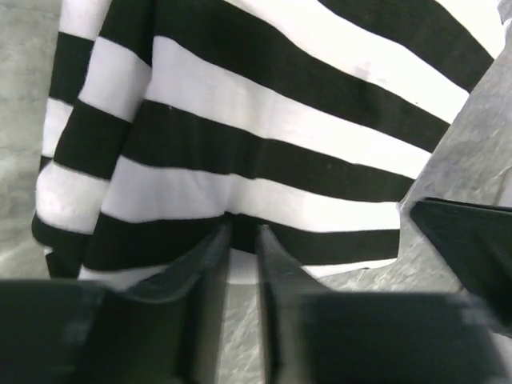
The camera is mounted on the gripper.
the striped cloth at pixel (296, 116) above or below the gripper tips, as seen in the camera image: above
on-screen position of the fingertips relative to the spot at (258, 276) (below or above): above
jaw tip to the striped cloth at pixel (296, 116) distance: 2.3 in
